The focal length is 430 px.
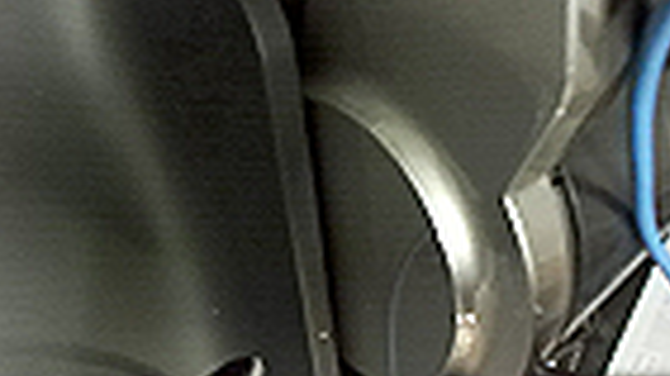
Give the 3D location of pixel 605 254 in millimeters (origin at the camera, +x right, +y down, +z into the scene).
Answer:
(76, 19, 123)

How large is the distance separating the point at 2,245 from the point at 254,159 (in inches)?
2.97

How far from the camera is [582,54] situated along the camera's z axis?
8.1cm

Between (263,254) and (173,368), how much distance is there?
0.06 m

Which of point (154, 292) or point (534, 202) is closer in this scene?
point (534, 202)

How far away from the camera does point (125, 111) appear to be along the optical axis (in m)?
0.13

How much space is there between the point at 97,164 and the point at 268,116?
5.7 cm

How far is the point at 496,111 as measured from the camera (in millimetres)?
91

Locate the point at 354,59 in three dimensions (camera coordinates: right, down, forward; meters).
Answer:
(0.005, -0.033, 0.113)

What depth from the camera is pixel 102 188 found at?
127mm

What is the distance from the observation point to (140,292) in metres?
0.14

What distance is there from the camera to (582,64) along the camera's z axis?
81mm

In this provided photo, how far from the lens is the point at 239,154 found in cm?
12.4

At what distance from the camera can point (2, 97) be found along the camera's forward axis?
0.364ft

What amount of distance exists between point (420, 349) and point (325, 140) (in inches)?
2.62

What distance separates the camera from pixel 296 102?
4.57 inches

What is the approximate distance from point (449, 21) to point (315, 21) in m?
0.04

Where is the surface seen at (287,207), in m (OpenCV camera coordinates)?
(-0.014, 0.006, 0.124)

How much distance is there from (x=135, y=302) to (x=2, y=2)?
94 millimetres

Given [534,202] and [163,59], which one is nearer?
[534,202]

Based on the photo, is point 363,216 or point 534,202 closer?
point 534,202
